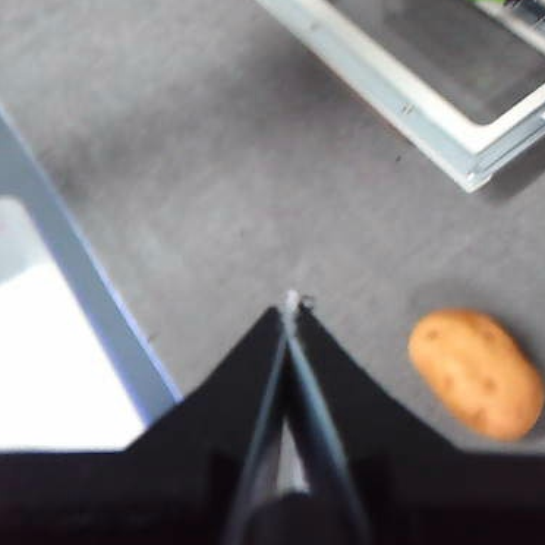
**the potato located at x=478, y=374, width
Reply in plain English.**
2.4 inches, roughly.

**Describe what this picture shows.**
A dark gripper points over a grey surface with a potato-like object on the right, a pale-framed object at the top right and a blue-edged object with a bright white area on the left.

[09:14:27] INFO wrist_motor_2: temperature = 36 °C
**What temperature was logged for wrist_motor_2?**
The logged temperature was 36 °C.

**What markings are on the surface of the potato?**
It has a few small darker spots, like potato eyes.

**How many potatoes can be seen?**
Just one

